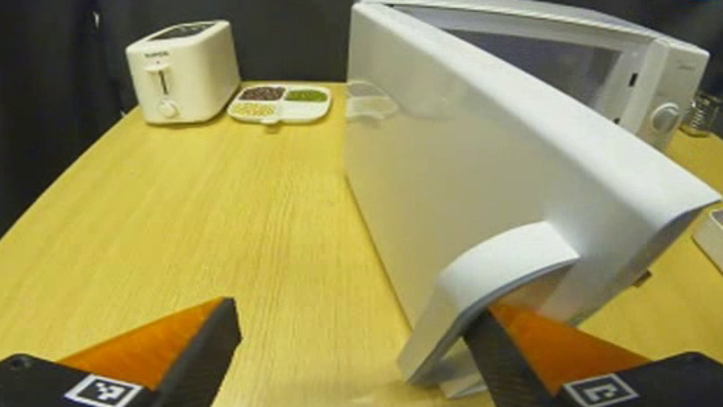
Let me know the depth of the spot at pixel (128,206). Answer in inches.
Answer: 16.9 inches.
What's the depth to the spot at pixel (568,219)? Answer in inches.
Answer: 5.1 inches.
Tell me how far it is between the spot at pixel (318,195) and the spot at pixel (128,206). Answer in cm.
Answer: 22.1 centimetres.
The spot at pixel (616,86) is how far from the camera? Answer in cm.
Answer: 42.1 centimetres.
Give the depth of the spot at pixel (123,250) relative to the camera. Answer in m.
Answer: 0.368 metres.
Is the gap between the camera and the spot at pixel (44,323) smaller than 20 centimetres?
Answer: No.
